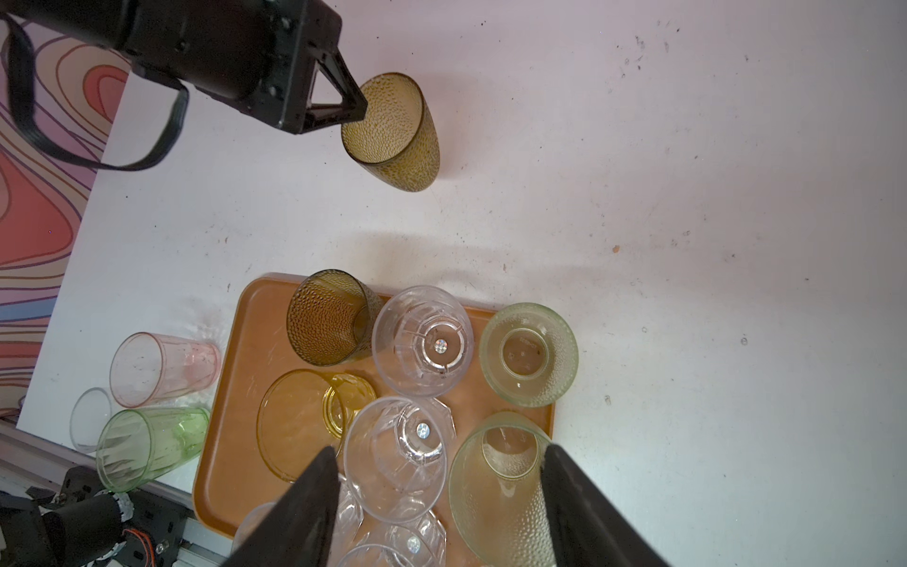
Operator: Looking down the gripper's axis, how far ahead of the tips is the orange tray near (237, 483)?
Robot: 6.7 inches
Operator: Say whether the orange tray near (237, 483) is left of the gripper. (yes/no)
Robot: yes
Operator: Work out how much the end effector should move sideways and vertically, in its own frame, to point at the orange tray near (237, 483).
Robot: left 8.8 inches, down 10.6 inches
